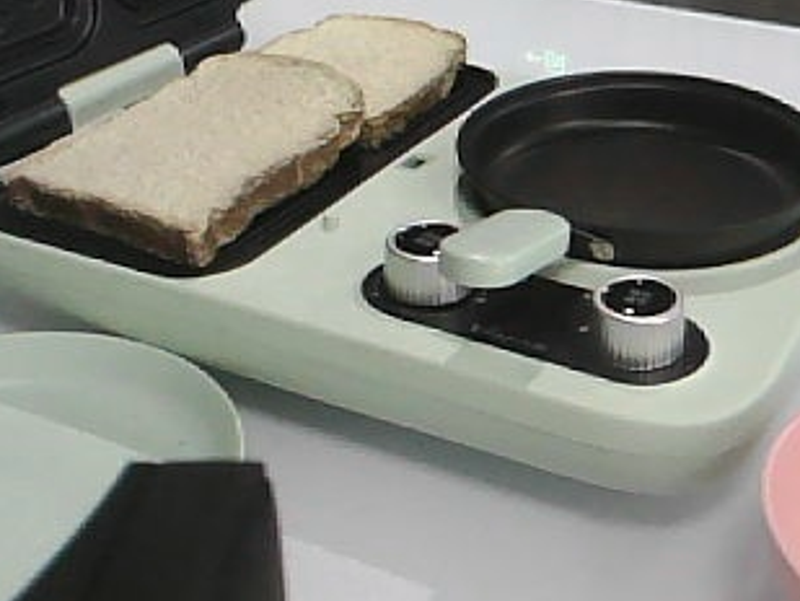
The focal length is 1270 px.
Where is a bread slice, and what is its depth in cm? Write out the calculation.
Pixel: (172, 174)
Endpoints: (87, 227), (351, 84)
Size in the image = sqrt((351 - 87)^2 + (227 - 84)^2) = 300 px
Real size: about 13.1 cm
Depth = focal length * real size / size in the image = 1270 * 13.1 / 300 = 55.5 cm
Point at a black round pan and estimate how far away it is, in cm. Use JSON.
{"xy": [666, 169], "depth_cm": 58.6}
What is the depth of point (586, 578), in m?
0.430
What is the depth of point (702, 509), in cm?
46.1
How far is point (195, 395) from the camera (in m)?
0.485
